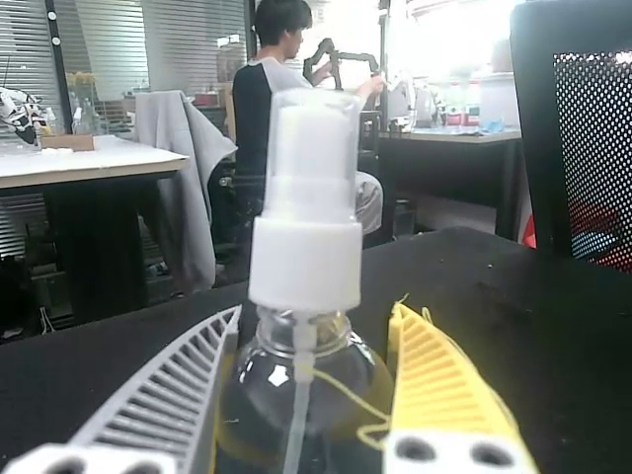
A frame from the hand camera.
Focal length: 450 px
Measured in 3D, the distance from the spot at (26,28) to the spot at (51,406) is 2.20 meters.
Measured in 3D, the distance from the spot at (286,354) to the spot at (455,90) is 2.01 meters.
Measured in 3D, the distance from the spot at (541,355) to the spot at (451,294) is 0.08 meters.
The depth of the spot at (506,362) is 0.24 meters.
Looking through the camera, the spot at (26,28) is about 1.90 meters away.
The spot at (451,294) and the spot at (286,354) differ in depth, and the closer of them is the spot at (286,354).
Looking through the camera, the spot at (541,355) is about 0.25 meters away.
